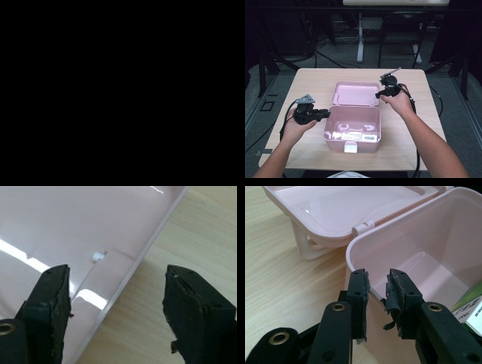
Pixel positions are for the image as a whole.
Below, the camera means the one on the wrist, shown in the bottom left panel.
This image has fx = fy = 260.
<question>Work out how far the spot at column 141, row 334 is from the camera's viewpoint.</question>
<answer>about 0.231 meters</answer>
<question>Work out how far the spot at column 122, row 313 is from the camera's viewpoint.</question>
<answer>about 0.237 meters</answer>
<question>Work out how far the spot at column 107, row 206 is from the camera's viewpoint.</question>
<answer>about 0.171 meters</answer>
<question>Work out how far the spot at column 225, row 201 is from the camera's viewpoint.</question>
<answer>about 0.269 meters</answer>
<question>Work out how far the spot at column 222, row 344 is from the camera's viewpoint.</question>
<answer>about 0.076 meters</answer>
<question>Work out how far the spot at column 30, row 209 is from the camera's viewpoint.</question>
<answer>about 0.169 meters</answer>
